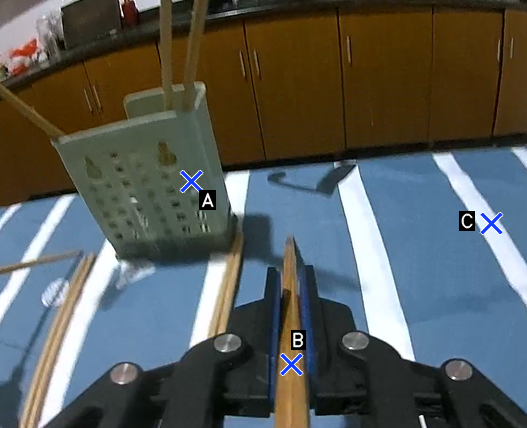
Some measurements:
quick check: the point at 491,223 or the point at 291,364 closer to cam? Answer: the point at 291,364
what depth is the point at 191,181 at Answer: 26.6 cm
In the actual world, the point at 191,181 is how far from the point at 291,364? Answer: 21.1 cm
